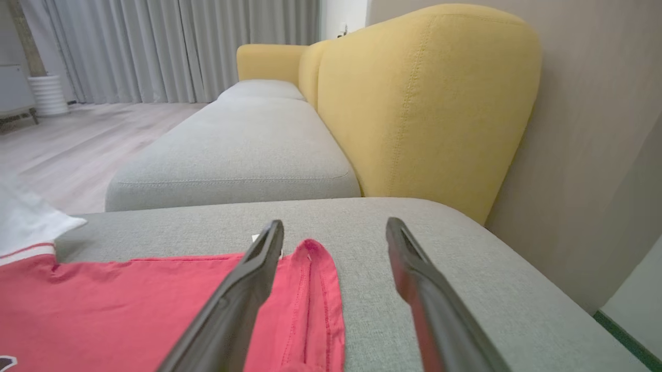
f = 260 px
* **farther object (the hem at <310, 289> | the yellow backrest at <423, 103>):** yellow backrest
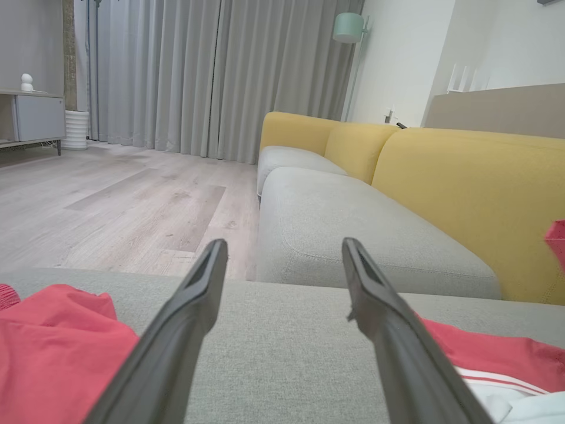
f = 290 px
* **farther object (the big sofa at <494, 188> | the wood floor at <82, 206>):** wood floor
